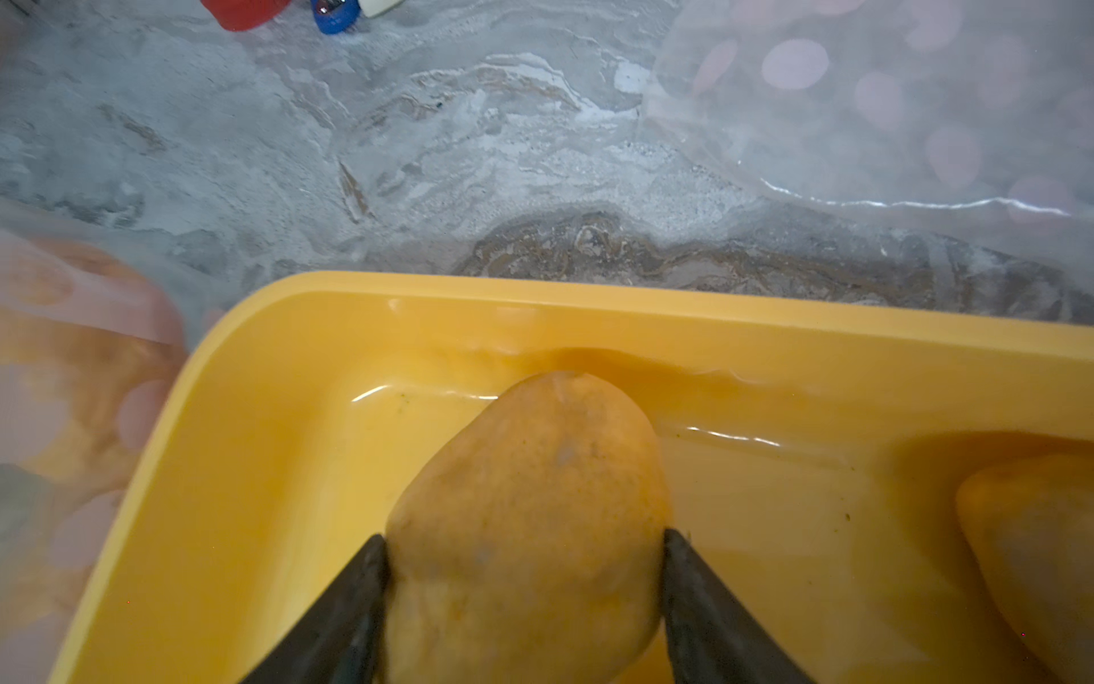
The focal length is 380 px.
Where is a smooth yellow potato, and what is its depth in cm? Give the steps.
Location: (530, 521)
Endpoints: (387, 528), (665, 528)
Size in pixels = 665 - 387 = 278 px
Physical size ≈ 6.4 cm
Depth = focal length × physical size / size in pixels = 380 × 6.4 / 278 = 8.7 cm
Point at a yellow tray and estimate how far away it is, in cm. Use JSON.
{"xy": [826, 414], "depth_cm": 13.6}
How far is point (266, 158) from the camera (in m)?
0.28
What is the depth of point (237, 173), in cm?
28.0
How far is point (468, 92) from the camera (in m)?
0.25
